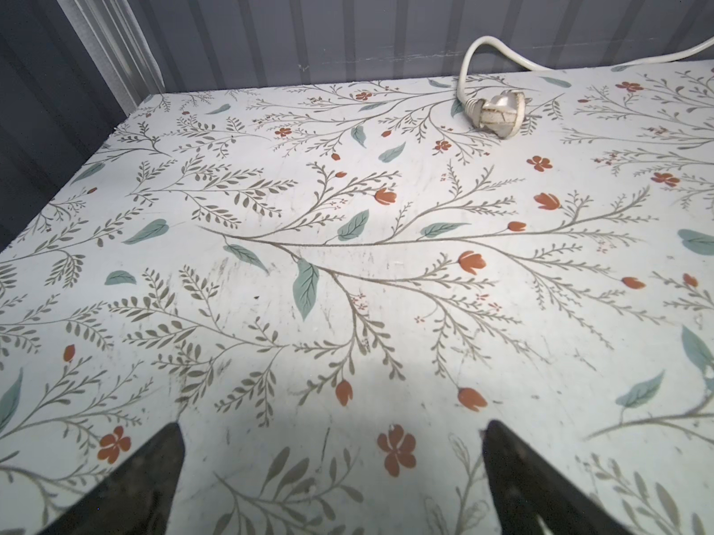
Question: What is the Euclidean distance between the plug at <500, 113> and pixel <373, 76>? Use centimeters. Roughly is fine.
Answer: 20 cm

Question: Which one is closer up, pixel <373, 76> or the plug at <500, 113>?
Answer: the plug at <500, 113>

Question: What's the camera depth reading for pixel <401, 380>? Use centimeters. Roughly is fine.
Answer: 14 cm

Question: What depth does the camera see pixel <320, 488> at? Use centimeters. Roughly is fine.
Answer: 12 cm

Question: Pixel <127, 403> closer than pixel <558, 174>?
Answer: yes

